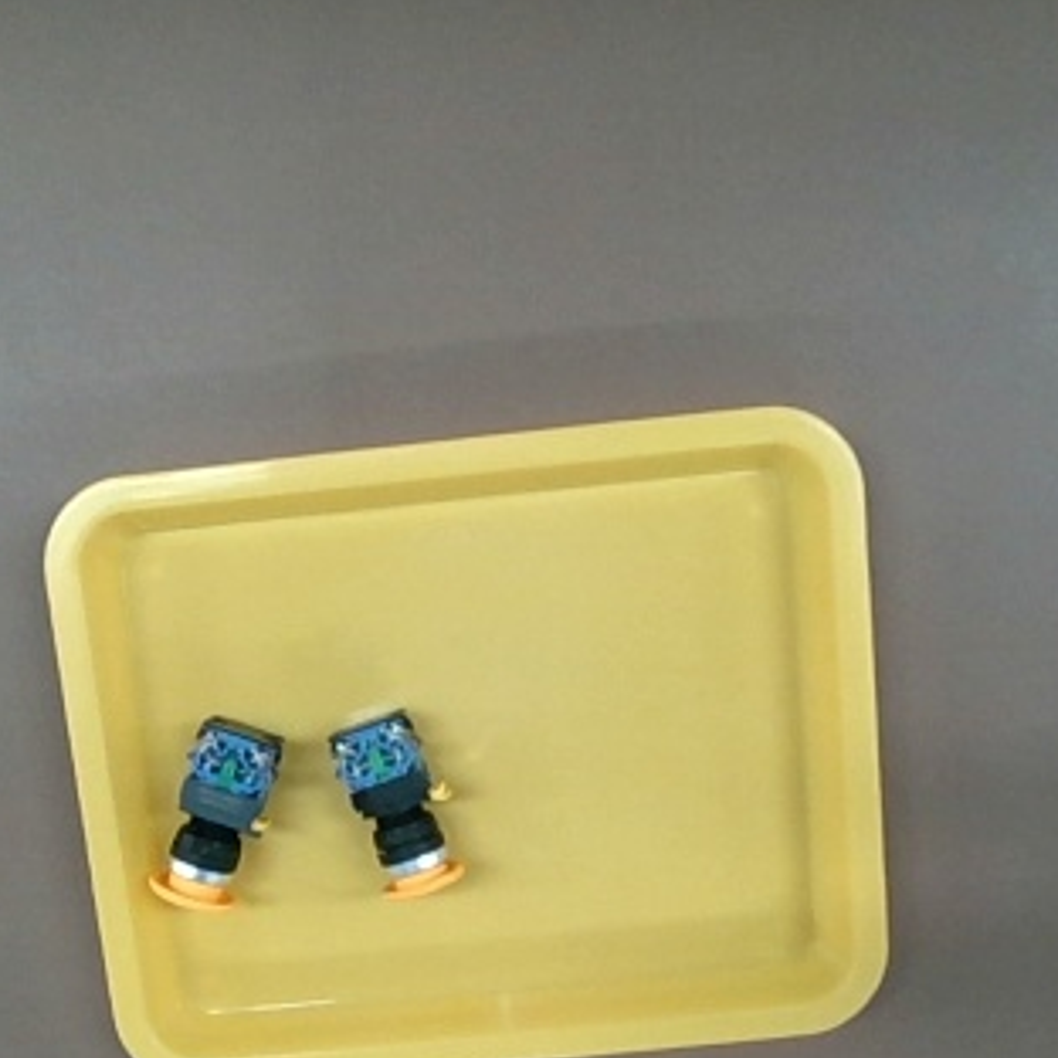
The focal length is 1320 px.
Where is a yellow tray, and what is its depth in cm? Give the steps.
Position in the image: (615, 615)
Edges: (79, 791), (872, 712)
Size in pixels = √((872 - 79)² + (791 - 712)²) = 797 px
True size ≈ 33.3 cm
Distance from the camera = focal length × true size / size in pixels = 1320 × 33.3 / 797 = 55.2 cm
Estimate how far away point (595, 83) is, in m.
0.526
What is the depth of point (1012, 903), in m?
0.575
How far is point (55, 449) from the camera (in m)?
0.555
